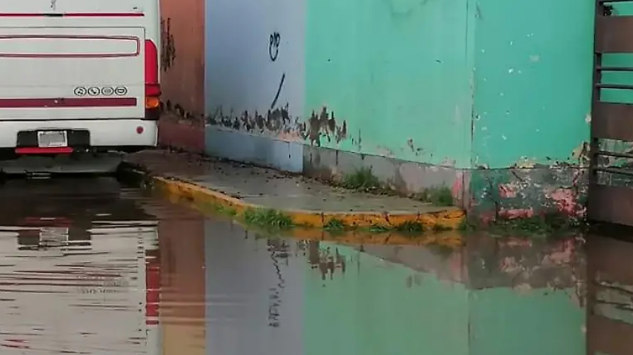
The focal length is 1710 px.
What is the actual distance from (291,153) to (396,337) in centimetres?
1060

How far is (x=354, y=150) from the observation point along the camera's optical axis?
18655 mm

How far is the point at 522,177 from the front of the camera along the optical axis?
625 inches

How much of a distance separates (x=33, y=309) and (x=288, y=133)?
996 cm

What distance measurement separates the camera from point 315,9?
65.9ft

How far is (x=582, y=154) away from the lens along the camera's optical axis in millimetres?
16027

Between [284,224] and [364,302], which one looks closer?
[364,302]

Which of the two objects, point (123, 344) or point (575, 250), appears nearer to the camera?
point (123, 344)

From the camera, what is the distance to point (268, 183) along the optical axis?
19.3 metres

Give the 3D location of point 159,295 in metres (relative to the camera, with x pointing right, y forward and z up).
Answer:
(-1.10, 11.93, -0.83)

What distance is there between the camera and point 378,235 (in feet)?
50.9

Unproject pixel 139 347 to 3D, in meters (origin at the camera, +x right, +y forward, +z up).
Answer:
(-1.04, 9.98, -1.00)

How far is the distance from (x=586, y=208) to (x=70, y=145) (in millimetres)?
7003

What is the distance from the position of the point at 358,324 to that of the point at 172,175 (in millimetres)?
10263

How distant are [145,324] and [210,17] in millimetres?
14257

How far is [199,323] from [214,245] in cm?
407

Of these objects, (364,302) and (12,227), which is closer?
(364,302)

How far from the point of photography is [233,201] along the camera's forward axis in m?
17.3

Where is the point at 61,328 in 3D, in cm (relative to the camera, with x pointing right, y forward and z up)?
(-159, 1056, -95)

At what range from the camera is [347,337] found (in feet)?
34.2

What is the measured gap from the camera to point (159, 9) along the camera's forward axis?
20931 millimetres
